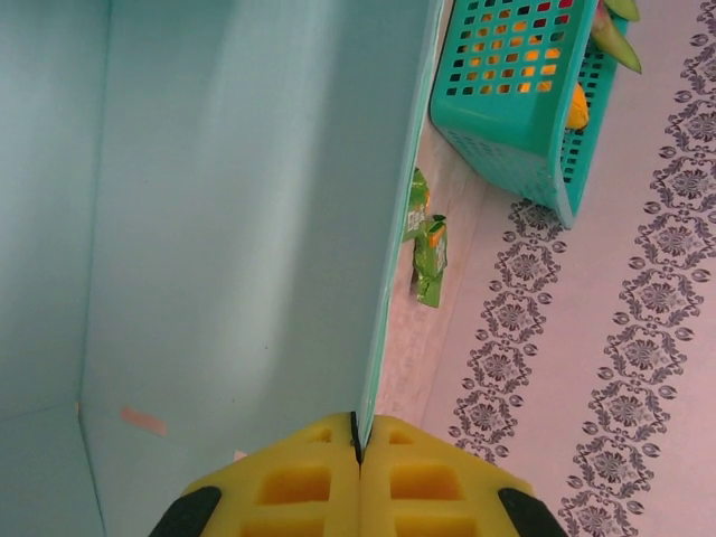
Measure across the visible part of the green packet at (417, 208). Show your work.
True size ≈ 4.8 cm
Opposite edges: (412, 239), (423, 176)
Size in pixels = √((423 - 412)² + (239 - 176)²) = 64 px
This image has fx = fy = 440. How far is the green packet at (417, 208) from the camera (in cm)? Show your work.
Distance from the camera = focal length × true size / size in pixels = 440 × 4.8 / 64 = 33.0 cm
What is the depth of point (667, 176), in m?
0.45
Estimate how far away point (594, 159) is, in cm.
48.1
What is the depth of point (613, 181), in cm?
47.0
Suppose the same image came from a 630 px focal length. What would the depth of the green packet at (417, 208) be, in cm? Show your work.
Distance from the camera = focal length × true size / size in pixels = 630 × 4.8 / 64 = 47.2 cm
